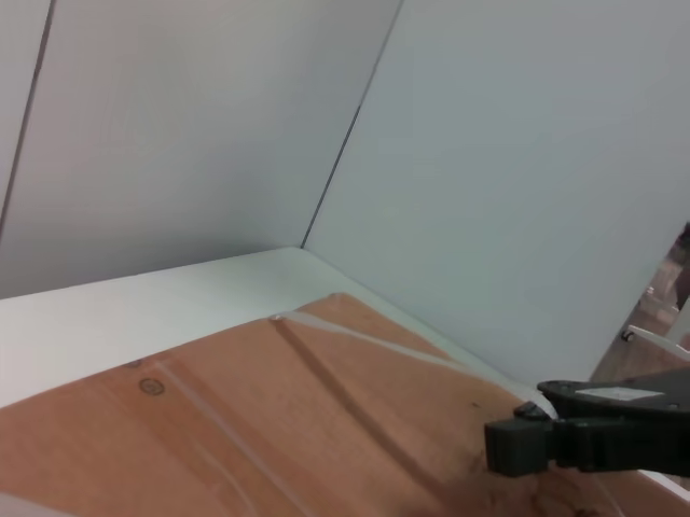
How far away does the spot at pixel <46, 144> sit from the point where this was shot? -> 54.1 centimetres
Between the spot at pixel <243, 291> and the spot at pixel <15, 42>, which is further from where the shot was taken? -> the spot at pixel <243, 291>
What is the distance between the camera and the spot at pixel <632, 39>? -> 68.7 centimetres
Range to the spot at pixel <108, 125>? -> 57.6 centimetres
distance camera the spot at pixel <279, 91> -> 72.1 centimetres
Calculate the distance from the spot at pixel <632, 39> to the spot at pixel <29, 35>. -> 57.1 centimetres
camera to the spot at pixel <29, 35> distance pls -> 48.2 centimetres
